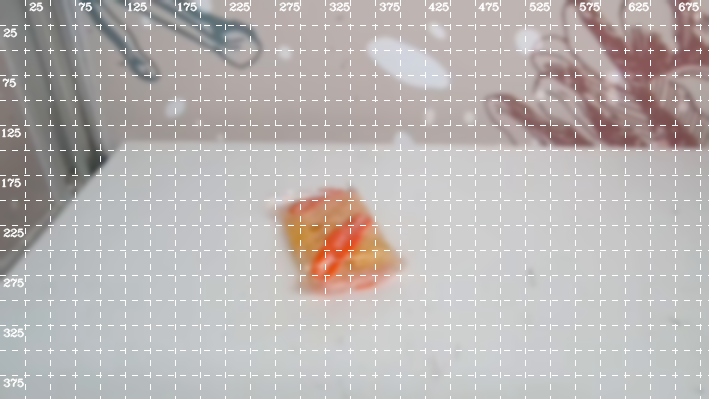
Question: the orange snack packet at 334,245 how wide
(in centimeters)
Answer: roughly 4.8 centimetres

